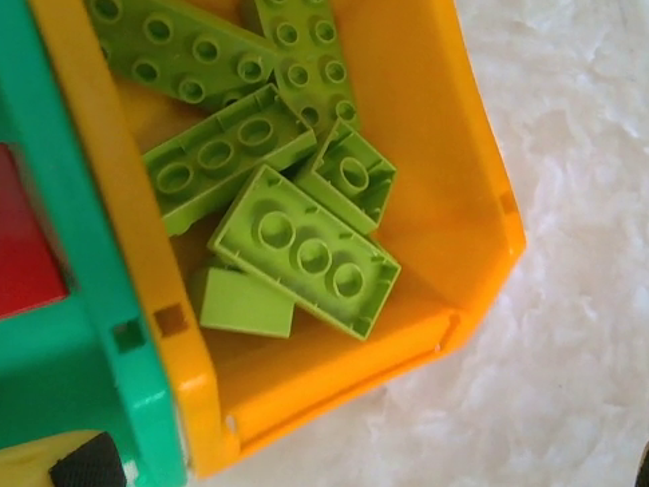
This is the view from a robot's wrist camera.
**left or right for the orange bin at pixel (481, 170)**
right

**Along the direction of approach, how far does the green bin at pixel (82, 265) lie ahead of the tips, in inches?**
1.4

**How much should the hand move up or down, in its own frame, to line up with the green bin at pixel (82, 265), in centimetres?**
2.1 up

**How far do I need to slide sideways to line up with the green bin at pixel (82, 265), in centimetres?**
6.6 to the left

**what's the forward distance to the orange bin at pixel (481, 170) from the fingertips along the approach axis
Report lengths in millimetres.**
104

